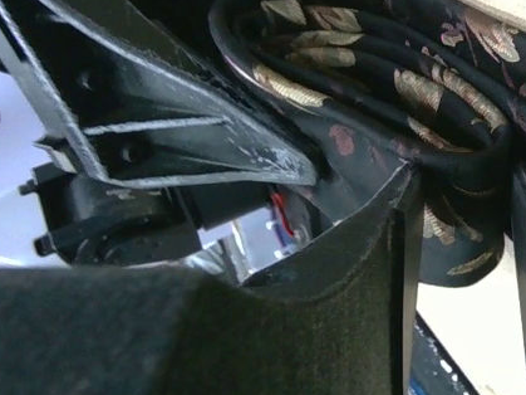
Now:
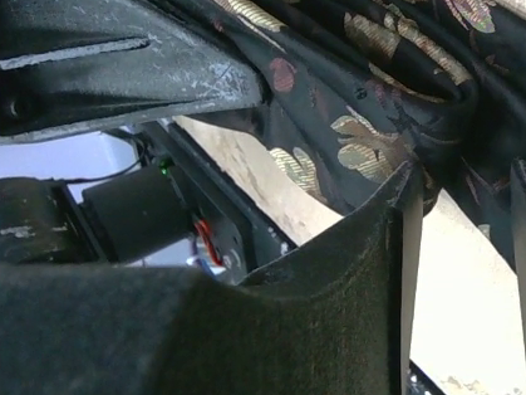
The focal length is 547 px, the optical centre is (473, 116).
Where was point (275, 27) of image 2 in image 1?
moved
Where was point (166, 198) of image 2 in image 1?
hidden
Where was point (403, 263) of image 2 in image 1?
on the gripper
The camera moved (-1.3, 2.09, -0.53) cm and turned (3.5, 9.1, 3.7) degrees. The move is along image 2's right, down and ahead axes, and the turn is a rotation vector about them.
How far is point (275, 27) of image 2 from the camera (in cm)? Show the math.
In image 1: it moved, so can't triangulate
Estimated depth ≈ 14.1 cm
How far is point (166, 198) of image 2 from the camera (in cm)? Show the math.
In image 1: hidden, so can't triangulate
Estimated depth ≈ 39.3 cm
